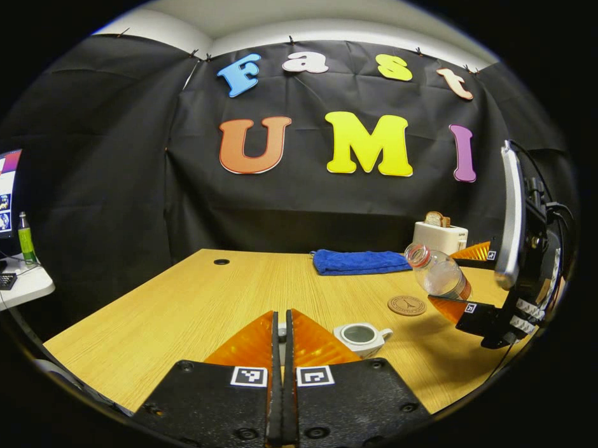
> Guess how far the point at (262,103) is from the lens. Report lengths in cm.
75.5
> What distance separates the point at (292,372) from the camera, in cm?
6.7
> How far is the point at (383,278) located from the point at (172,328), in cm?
53.4
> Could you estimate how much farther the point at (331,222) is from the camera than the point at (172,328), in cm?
49.3
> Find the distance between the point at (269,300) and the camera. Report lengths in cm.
39.9
